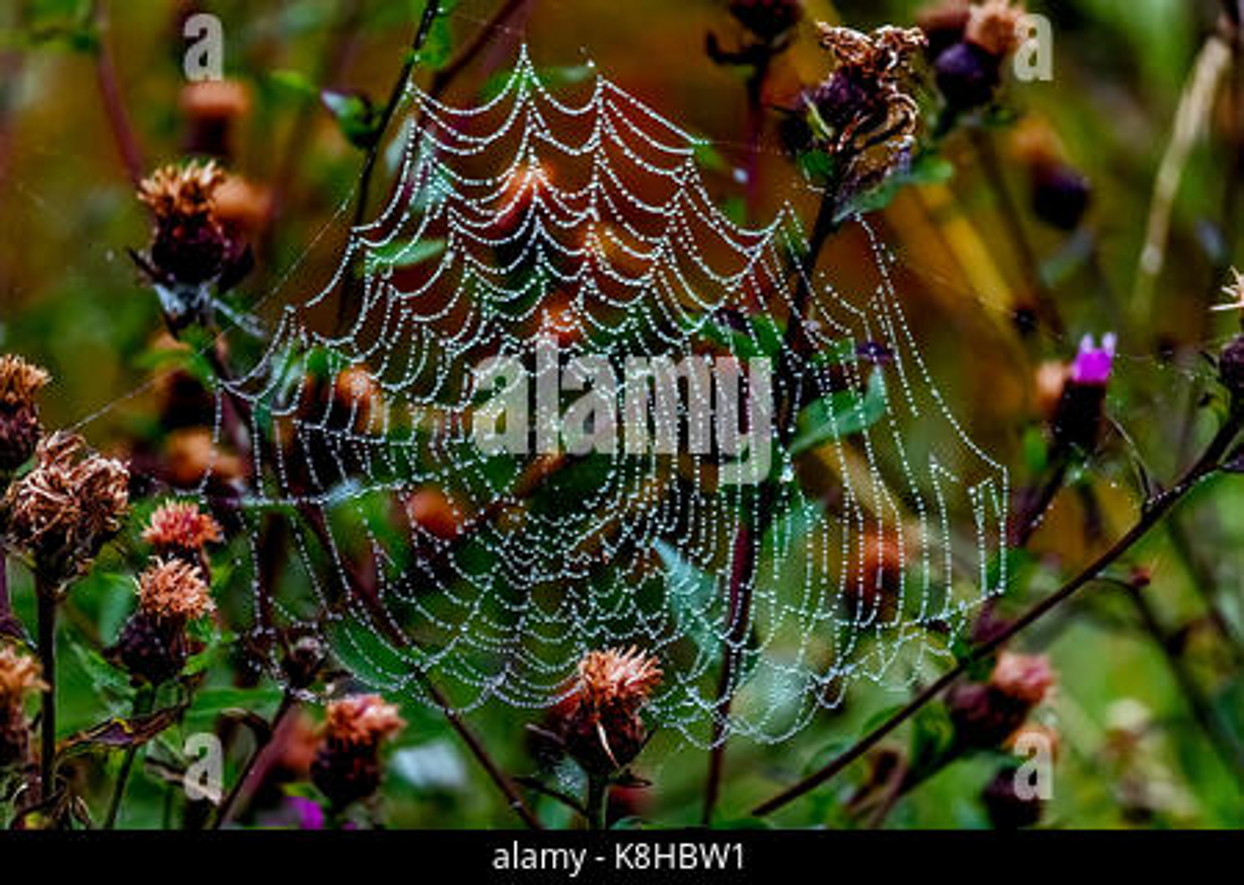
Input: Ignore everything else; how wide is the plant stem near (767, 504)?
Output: 0.003 metres
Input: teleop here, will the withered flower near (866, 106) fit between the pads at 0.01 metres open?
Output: no
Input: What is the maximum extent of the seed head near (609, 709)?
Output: 0.030 metres
